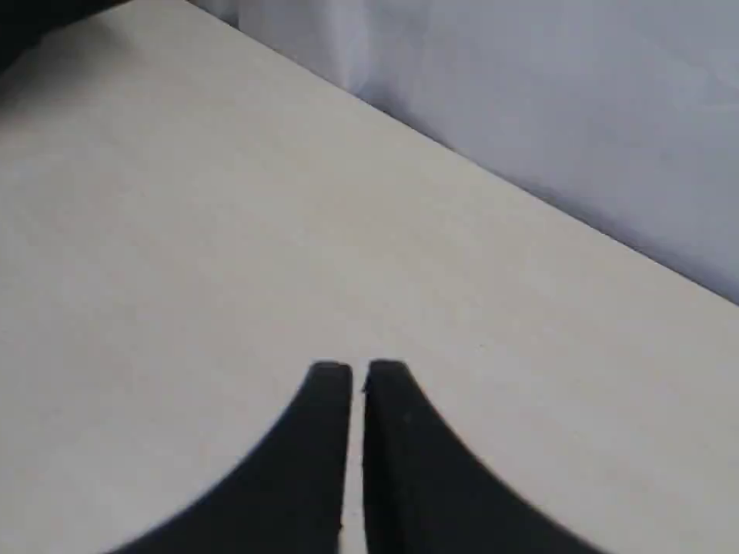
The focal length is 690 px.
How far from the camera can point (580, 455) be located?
54.6 centimetres

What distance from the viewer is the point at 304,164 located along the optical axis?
0.75 meters

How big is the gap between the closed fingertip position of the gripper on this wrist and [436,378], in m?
0.46

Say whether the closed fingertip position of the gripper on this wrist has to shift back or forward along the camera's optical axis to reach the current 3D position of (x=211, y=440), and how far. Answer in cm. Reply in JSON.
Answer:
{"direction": "forward", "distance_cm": 39.0}

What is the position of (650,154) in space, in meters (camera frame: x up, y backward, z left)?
(0.119, -0.676, -0.271)

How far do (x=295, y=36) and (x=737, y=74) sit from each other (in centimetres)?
50.2

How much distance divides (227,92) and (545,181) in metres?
0.39

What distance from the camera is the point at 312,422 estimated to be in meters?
0.09

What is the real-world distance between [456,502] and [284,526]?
19 mm

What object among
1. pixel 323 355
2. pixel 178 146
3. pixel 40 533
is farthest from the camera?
pixel 178 146

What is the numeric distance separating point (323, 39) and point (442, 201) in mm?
268

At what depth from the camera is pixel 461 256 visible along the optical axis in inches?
26.87

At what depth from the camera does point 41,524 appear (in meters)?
0.45

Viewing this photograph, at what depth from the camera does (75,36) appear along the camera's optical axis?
865mm

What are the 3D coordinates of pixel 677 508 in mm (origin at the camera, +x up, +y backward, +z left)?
(-172, -526, -228)

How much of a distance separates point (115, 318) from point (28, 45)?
1.002ft

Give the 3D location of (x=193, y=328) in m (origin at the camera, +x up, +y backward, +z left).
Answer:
(-0.044, -0.579, 0.148)

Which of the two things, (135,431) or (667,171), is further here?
(667,171)

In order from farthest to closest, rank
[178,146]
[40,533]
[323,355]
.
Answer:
[178,146], [323,355], [40,533]

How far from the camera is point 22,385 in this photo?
520 mm

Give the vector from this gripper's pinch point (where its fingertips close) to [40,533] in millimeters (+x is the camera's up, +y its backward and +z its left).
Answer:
(-144, -328, 213)

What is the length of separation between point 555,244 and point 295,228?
0.27 meters

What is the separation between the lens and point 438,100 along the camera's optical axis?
784mm

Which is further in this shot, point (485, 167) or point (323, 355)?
point (485, 167)

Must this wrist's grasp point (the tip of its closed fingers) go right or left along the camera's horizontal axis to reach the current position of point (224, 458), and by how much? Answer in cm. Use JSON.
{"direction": "left", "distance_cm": 10.4}

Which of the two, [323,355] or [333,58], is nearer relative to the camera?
[323,355]

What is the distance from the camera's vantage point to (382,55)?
0.79 meters
